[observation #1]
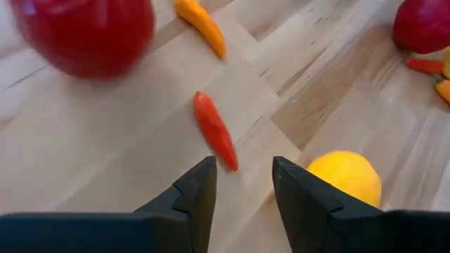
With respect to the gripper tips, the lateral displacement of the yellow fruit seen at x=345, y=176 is 6.3cm right.
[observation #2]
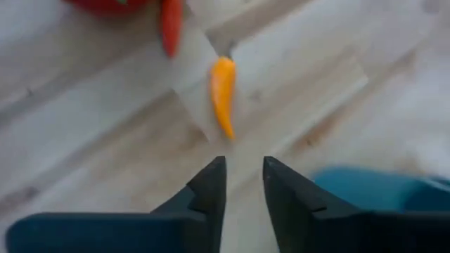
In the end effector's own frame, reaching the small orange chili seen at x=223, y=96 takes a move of 1.2cm left, 2.3cm up and 5.9cm forward.
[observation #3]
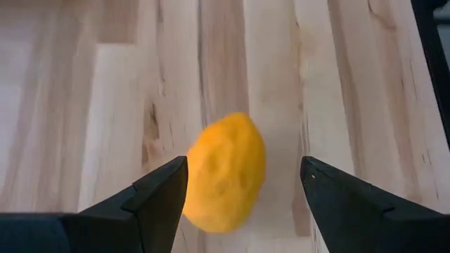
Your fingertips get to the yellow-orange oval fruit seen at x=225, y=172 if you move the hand 1.1cm left, 1.3cm down and 1.8cm forward.
